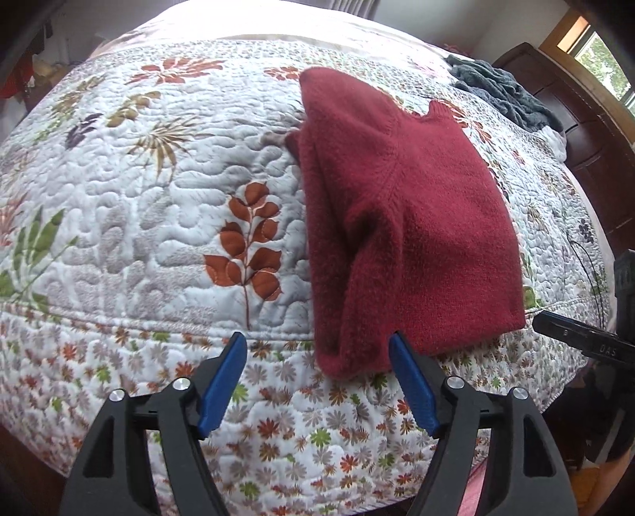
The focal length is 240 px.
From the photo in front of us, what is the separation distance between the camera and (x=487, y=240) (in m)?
0.186

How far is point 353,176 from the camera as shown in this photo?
138mm

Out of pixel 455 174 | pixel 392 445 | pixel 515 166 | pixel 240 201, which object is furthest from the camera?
pixel 515 166

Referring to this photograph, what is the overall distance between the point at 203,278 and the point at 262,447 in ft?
0.378

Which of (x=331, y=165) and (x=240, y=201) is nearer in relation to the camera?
(x=331, y=165)

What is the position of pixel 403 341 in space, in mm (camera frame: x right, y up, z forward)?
(37, -31, 98)

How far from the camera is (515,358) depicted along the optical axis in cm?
20.5

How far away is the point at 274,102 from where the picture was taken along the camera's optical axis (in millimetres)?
251

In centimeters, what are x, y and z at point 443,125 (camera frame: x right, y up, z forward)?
(15.9, 18.4, 23.9)

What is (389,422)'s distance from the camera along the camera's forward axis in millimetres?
146

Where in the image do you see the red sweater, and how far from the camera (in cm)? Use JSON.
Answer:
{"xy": [401, 222], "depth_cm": 13.3}

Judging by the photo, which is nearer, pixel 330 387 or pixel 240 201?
pixel 330 387

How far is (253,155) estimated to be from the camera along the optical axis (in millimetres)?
204

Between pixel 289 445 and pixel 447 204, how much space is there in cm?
21.4

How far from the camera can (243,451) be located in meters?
0.113

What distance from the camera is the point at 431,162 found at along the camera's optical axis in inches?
7.80

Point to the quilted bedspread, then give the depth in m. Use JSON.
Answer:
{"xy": [167, 191], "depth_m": 0.161}

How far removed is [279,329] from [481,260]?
0.178 m

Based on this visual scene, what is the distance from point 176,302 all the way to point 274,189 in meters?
0.120
